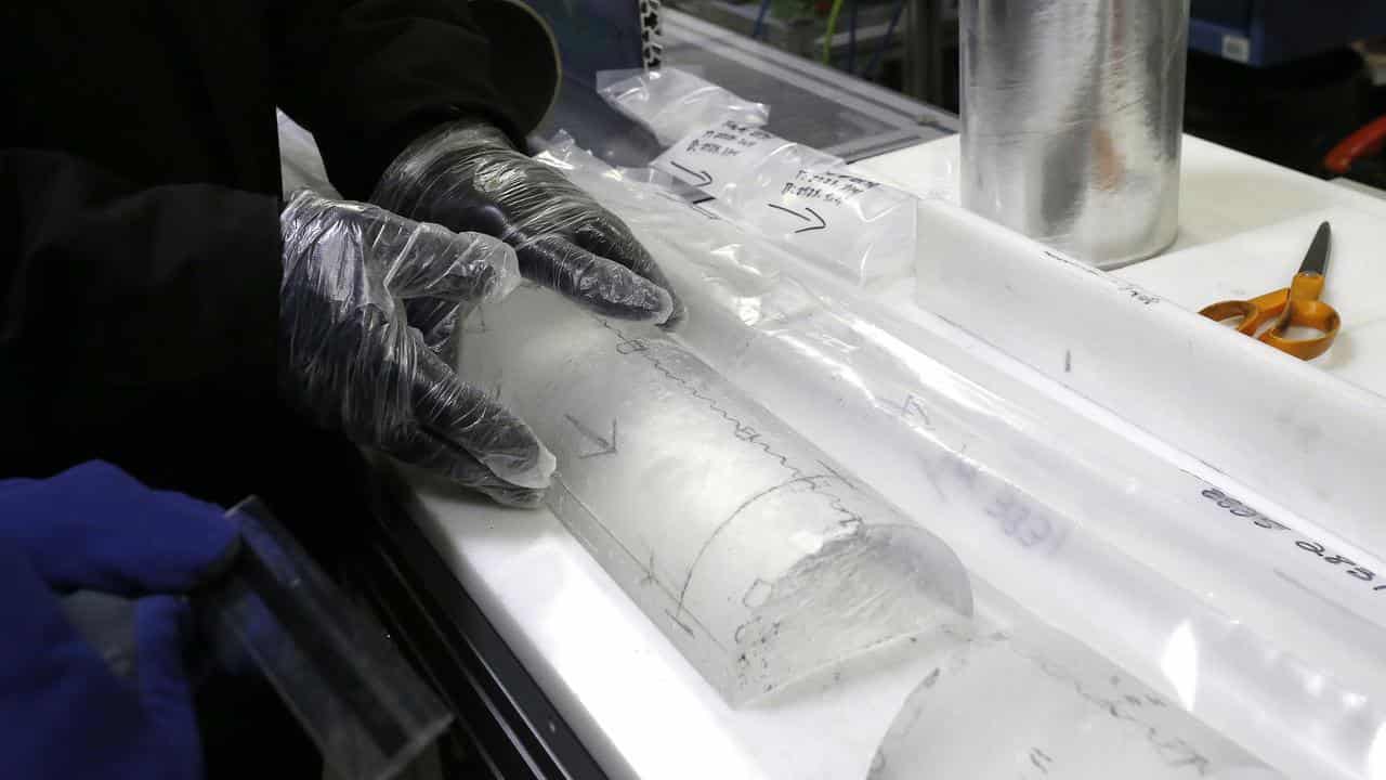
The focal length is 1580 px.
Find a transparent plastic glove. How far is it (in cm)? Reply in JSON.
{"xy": [396, 343], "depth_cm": 85.7}
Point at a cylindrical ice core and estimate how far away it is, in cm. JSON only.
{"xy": [710, 498], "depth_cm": 78.5}
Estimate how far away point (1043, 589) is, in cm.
78.6
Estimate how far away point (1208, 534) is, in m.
0.78
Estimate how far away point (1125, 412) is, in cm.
91.0
